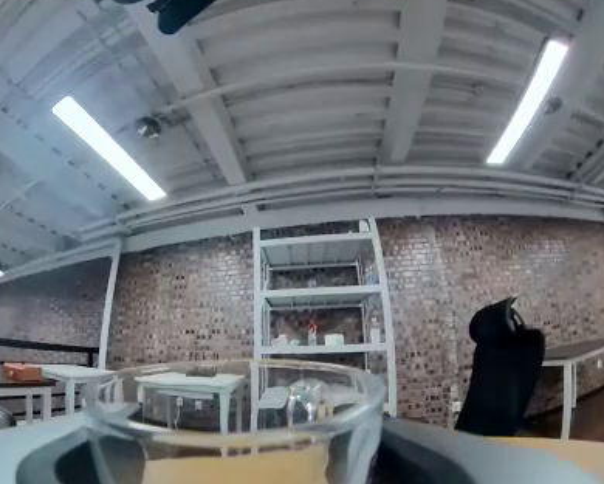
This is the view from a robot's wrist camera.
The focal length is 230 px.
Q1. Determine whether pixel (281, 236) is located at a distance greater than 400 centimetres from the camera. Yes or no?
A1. no

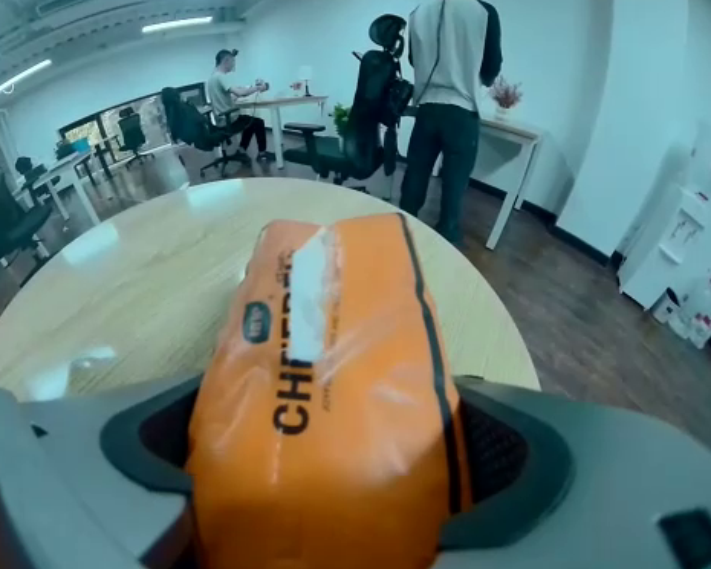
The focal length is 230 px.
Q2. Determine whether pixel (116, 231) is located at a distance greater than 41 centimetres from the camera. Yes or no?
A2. no

